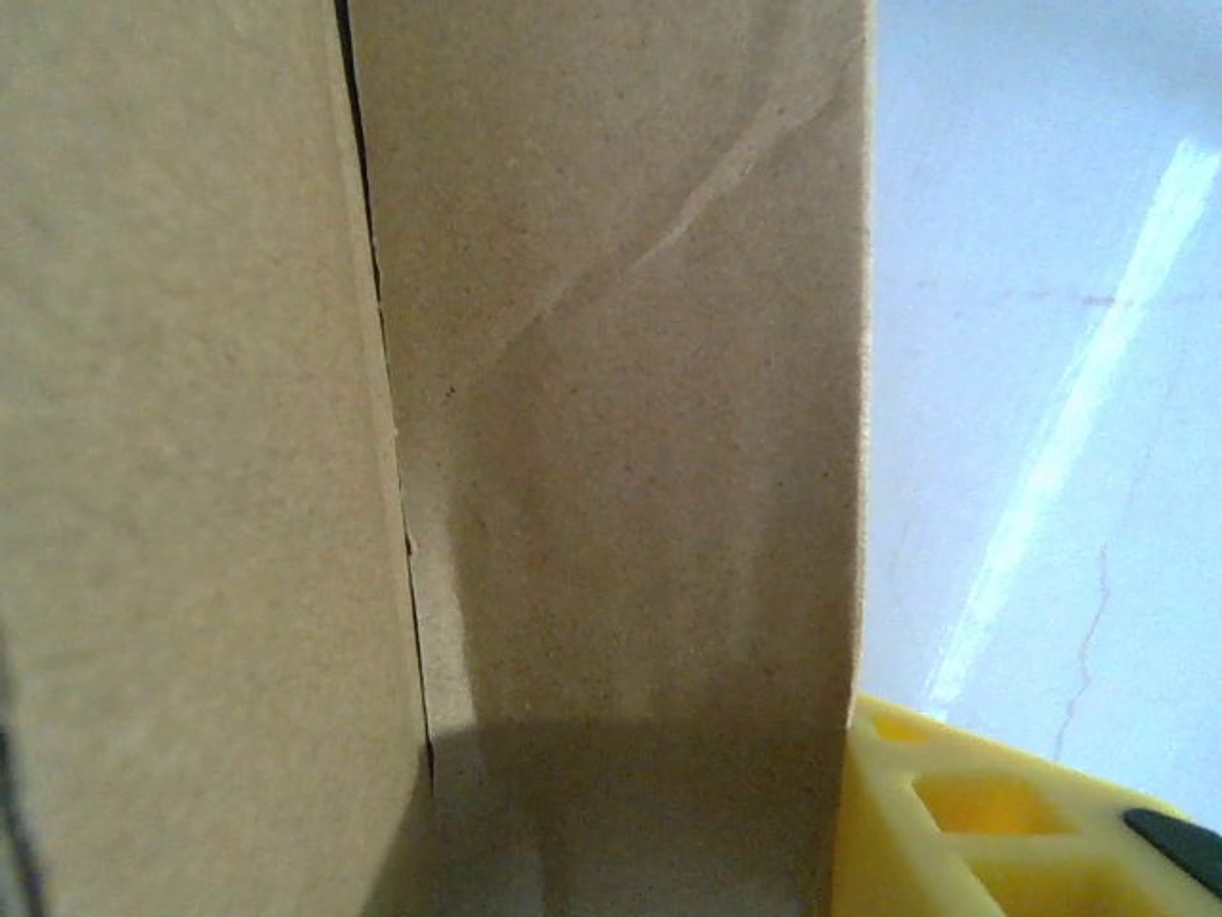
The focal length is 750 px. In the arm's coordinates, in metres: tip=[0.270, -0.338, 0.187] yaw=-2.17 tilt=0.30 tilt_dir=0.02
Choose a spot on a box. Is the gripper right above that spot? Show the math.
Box: pixel (611, 440)
Spot straight below the gripper: (624, 737)
Error right in the picture ≈ 0.001 m
Error up in the picture ≈ 0.039 m
Picture right, in the arm's axes = (cos(yaw), sin(yaw)) = (cos(-2.17), sin(-2.17)) = (-0.564, -0.826)
Picture up, in the arm's axes = (-sin(yaw), cos(yaw)) = (0.826, -0.564)
Move = error right × picture right + error up × picture up = 0.001 × (-0.564, -0.826) + 0.039 × (0.826, -0.564) = (0.032, -0.023) m
Target = tip + move = (0.270, -0.338) + (0.032, -0.023) = (0.302, -0.361) m
Length of the move = √(0.032² + (-0.023)²) = 0.039 m
Lined up (within 0.02 m)? 0.039 ≥ 0.02, so no
